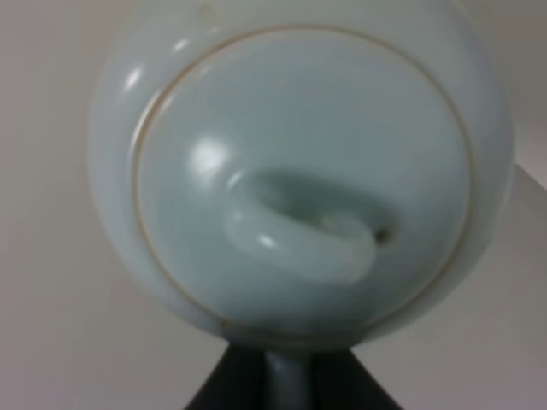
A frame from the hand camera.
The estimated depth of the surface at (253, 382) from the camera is 3.6 inches.
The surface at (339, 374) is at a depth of 3.7 inches.
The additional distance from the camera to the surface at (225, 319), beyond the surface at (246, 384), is 0.8 inches.
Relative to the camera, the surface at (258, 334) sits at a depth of 4.2 inches.
